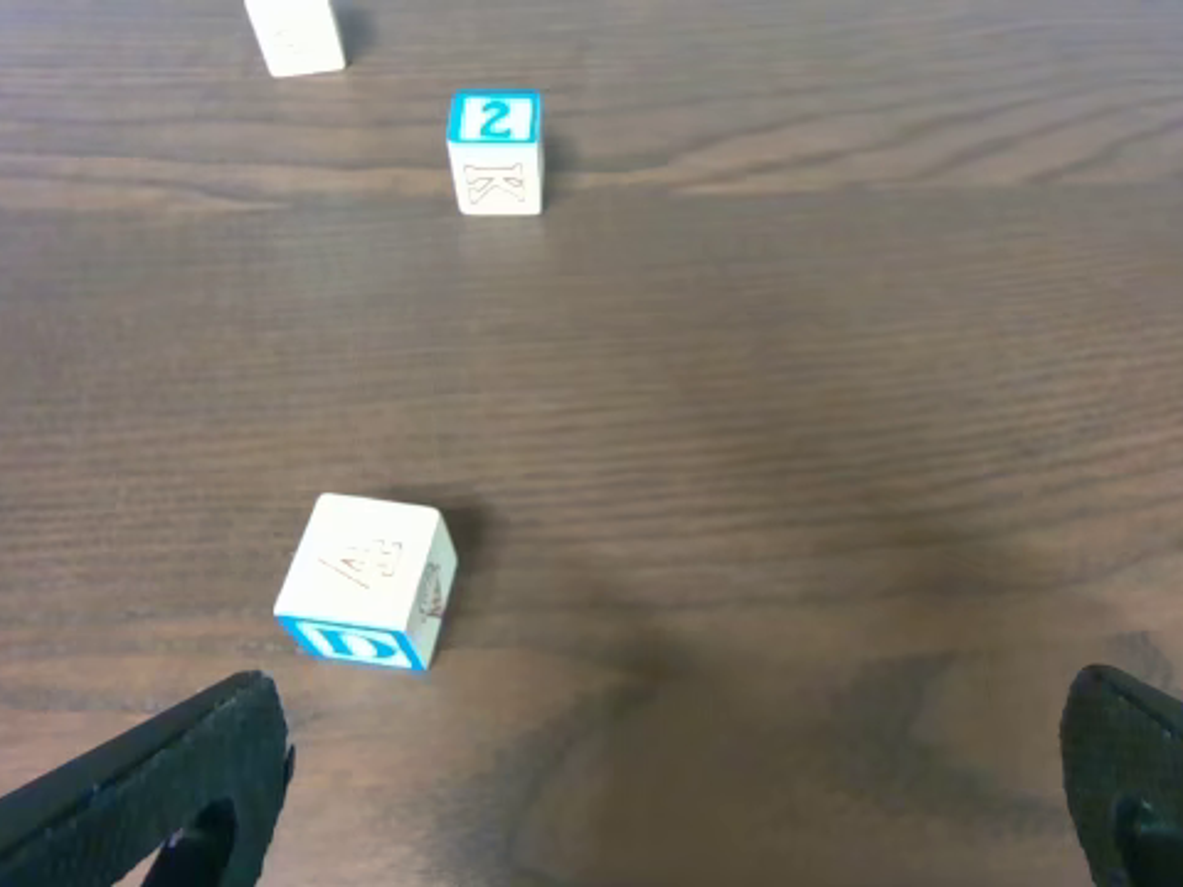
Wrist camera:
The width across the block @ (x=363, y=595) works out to 3.5 cm.
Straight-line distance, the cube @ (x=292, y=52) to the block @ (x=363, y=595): 25.4 cm.
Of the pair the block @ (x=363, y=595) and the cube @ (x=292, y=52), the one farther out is the cube.
